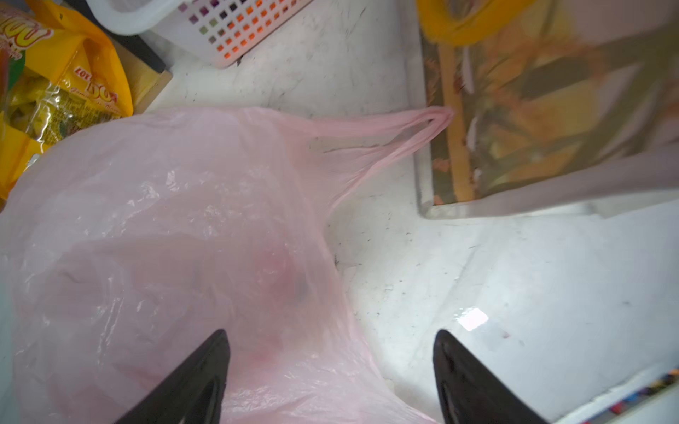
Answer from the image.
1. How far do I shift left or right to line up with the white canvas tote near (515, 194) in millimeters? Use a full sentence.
The TCP must translate sideways to align with the white canvas tote near (515, 194), by 98 mm right.
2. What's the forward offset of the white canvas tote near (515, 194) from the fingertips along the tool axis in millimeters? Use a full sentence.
In the gripper's forward direction, the gap from the tips to the white canvas tote near (515, 194) measures 54 mm.
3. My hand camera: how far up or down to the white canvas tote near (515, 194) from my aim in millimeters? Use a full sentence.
In the end effector frame, the vertical misalignment between the approach axis and the white canvas tote near (515, 194) is 37 mm up.
